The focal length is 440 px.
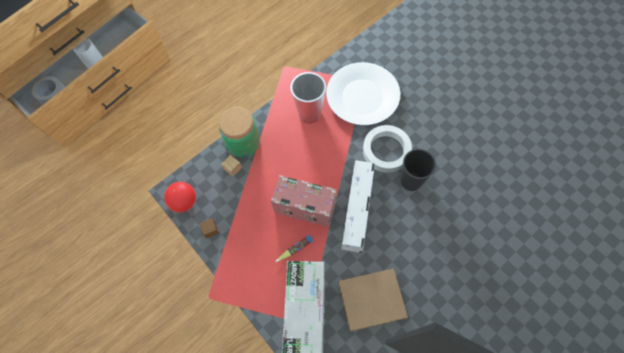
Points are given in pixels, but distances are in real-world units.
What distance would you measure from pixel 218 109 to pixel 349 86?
96.1 centimetres

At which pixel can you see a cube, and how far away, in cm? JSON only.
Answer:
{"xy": [209, 228], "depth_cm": 89.7}

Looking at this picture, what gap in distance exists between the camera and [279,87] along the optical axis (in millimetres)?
1057

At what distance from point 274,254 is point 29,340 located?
3.880 feet

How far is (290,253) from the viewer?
0.885 meters

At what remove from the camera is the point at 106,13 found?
67.02 inches

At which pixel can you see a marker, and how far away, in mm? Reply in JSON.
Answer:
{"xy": [296, 247], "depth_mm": 889}

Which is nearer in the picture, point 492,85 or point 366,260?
point 366,260

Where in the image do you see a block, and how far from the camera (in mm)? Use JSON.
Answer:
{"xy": [231, 165], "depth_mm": 949}

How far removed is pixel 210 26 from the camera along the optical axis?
80.80 inches

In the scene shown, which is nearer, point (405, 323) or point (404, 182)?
point (405, 323)

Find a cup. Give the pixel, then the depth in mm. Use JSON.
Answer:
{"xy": [308, 91], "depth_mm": 990}

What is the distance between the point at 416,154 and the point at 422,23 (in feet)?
1.369

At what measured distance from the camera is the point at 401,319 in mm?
840

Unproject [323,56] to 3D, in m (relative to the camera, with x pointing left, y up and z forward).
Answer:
(-0.051, 0.534, 1.964)

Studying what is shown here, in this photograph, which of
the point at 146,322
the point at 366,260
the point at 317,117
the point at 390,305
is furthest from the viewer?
the point at 146,322

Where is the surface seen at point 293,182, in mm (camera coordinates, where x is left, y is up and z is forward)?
(38, -11, 880)

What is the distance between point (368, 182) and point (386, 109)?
0.204 m

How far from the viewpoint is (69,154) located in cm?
181.3

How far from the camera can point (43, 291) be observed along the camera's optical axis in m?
1.597

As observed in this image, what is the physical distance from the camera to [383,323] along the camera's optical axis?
824 millimetres
